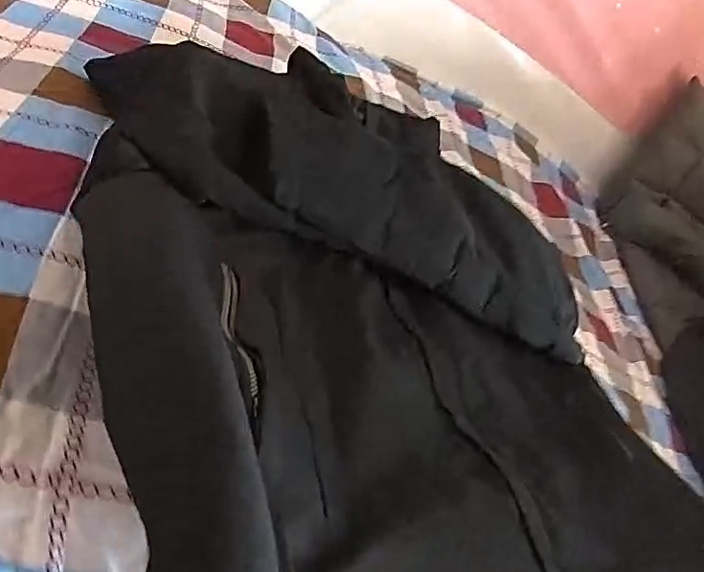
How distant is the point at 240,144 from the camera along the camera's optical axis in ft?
1.295

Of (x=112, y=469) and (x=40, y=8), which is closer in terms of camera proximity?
(x=112, y=469)

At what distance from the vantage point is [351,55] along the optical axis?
0.924 meters

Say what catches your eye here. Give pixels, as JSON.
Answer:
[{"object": "black jacket", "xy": [376, 400]}]

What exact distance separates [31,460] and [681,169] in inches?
52.07

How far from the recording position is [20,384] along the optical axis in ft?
0.786

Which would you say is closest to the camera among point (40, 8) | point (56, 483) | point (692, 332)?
point (56, 483)

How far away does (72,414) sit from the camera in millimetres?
248

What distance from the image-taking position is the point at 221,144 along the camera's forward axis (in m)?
0.384

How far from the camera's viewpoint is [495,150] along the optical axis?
1.027 meters

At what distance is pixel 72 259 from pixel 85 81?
0.240 m

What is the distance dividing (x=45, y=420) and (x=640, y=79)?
1236 mm

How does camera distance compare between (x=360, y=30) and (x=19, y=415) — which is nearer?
(x=19, y=415)

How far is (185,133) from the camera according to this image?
36.1 cm

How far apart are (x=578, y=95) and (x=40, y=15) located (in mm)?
973

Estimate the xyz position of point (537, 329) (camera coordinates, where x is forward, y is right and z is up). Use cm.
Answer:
(45.2, 14.8, -2.9)

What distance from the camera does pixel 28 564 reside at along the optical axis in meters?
0.185

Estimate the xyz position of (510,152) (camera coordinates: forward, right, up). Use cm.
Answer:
(106.1, 30.3, 25.2)
